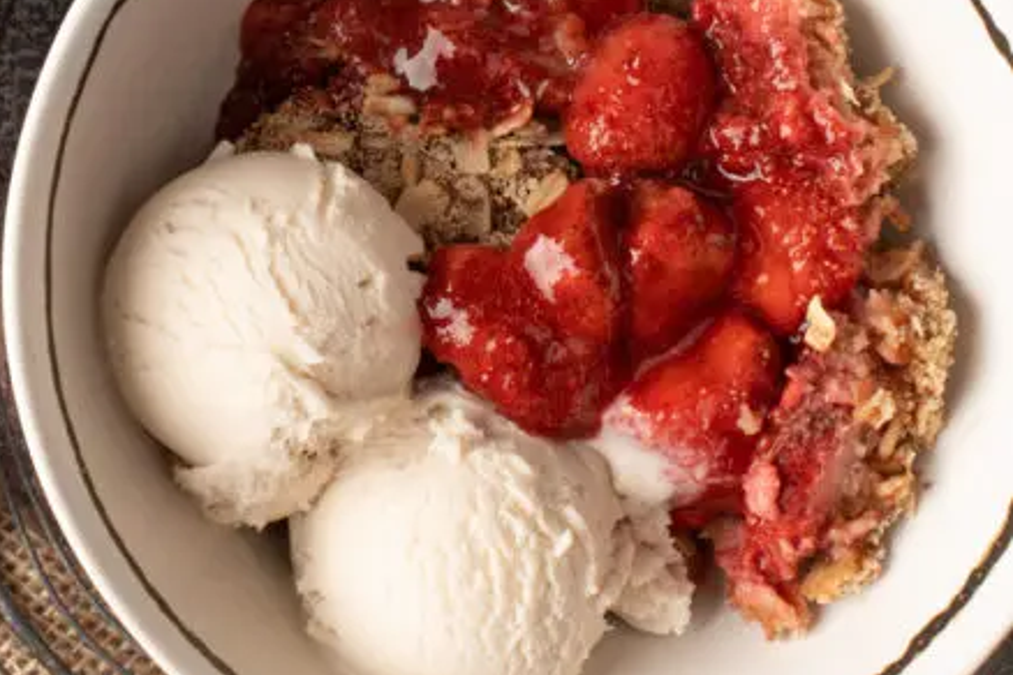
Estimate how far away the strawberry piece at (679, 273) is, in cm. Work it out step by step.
Edges: (645, 182), (651, 361)
Real size ≈ 2.9 cm
Apparent size = √((651 - 645)² + (361 - 182)²) = 179 px
Focal length ≈ 4510 px
Distance from the camera = focal length · real size / apparent size = 4510 · 2.9 / 179 = 73.1 cm
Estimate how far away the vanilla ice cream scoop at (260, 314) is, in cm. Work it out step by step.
Edges: (260, 152), (260, 528)
Real size ≈ 6.0 cm
Apparent size = 528 - 152 = 376 px
Distance from the camera = focal length · real size / apparent size = 4510 · 6.0 / 376 = 72.0 cm
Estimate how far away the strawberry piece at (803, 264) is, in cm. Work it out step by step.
Edges: (791, 171), (791, 336)
Real size ≈ 2.6 cm
Apparent size = 336 - 171 = 165 px
Distance from the camera = focal length · real size / apparent size = 4510 · 2.6 / 165 = 71.1 cm
